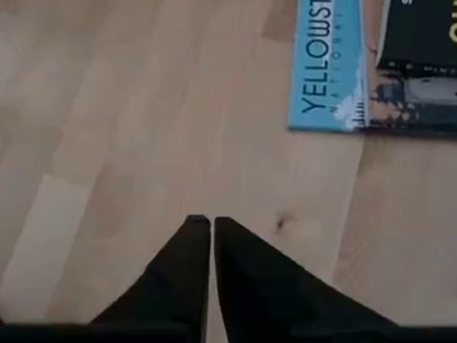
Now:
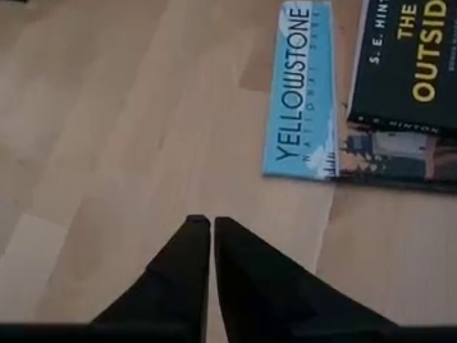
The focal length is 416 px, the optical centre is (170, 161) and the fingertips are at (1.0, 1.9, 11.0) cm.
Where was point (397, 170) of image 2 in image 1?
[431, 118]
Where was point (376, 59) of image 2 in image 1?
out of view
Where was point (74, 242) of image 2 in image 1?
[97, 206]
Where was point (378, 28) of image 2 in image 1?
out of view
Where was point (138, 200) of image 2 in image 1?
[160, 161]
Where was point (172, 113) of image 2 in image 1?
[191, 69]
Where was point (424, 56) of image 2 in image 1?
out of view
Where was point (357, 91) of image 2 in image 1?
[388, 35]
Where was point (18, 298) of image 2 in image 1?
[43, 265]
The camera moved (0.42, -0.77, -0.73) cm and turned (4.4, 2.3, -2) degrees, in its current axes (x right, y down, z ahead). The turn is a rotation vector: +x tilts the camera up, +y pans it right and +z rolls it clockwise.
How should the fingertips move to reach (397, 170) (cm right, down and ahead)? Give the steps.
Same point in image 1: (431, 118)
Lens distortion: small, but the point shifts too little to triangulate reliably
Depth ≈ 27.7 cm
Right of the camera = (x - centre x) × depth / focal length = (397 - 170) × 27.7 / 416 = 15.1 cm
Down from the camera = (y - centre y) × depth / focal length = (170 - 161) × 27.7 / 416 = 0.6 cm
From the fingertips = (right, down, depth) - fingertips = (15.1, 0.6, 27.7) - (1.0, 1.9, 11.0) = (14.1, -1.3, 16.7) cm
Is that point where the fingertips would close? no
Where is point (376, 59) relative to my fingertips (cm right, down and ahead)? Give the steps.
Same point in image 1: out of view, so can't triangulate
Depth ≈ 28.9 cm
Right of the camera ≈ 14.5 cm
Down from the camera ≈ -7.2 cm
From the fingertips = (right, down, depth) - fingertips = (14.5, -7.2, 28.9) - (1.0, 1.9, 11.0) = (13.5, -9.1, 17.9) cm
Is that point where the fingertips would close? no
